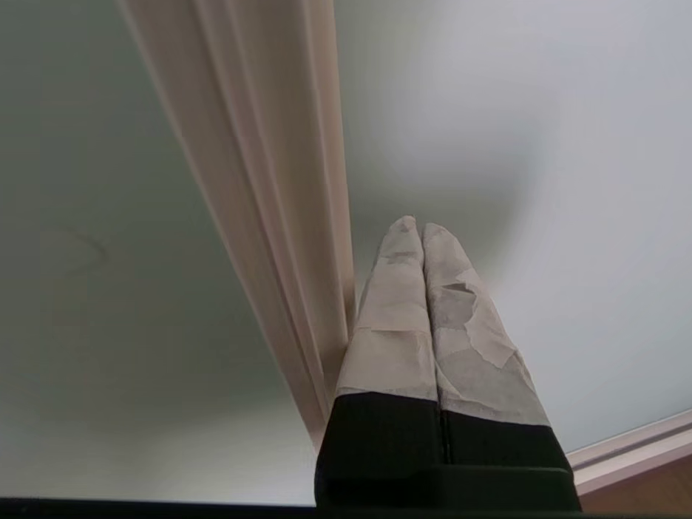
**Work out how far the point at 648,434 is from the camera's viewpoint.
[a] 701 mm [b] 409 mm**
a

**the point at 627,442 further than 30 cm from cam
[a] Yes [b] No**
a

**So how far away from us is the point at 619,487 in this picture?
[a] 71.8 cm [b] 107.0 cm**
a

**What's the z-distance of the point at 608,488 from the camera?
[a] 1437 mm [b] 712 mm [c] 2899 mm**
b

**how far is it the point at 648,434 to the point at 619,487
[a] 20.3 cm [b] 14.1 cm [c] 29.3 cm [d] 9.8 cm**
d

